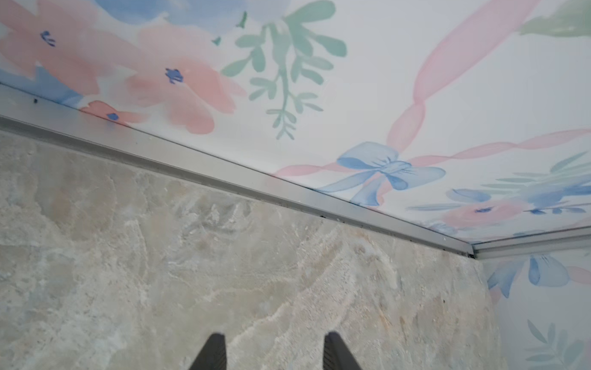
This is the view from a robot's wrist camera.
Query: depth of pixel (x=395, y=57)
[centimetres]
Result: Relative to the camera, pixel (x=395, y=57) sits at a depth of 18.6 cm.
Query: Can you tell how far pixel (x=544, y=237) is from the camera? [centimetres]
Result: The estimated depth of pixel (x=544, y=237) from the camera is 61.1 cm.
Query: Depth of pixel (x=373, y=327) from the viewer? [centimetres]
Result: Pixel (x=373, y=327) appears at a camera distance of 34.1 cm.
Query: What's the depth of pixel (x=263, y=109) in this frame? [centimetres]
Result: Measured from the camera, pixel (x=263, y=109) is 22.1 cm away.
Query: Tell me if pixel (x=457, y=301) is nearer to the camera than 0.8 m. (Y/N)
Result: Y
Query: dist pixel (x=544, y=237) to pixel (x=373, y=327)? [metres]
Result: The estimated distance from pixel (x=373, y=327) to pixel (x=544, y=237) is 0.492 m.
